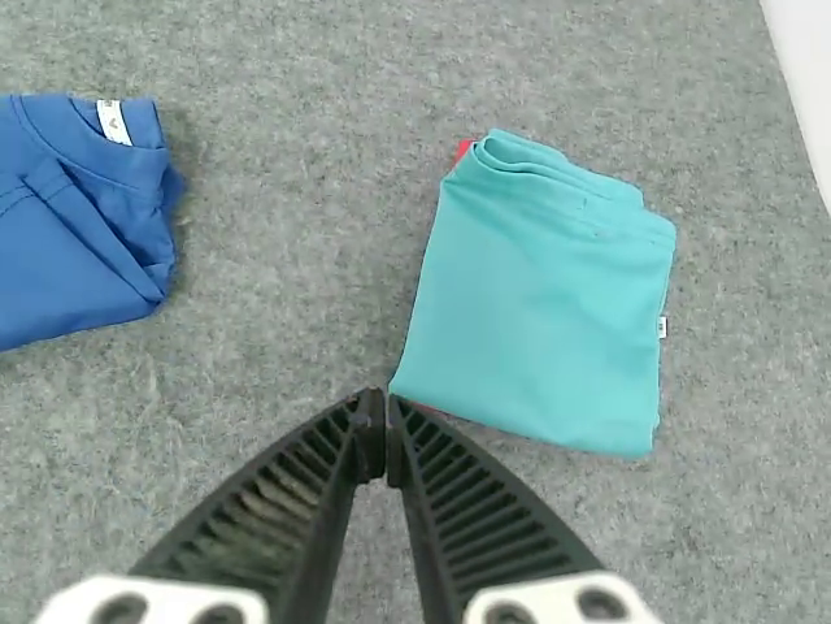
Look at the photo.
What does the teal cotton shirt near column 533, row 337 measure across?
0.135m.
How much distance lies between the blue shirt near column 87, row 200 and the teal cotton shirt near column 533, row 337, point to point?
0.234m.
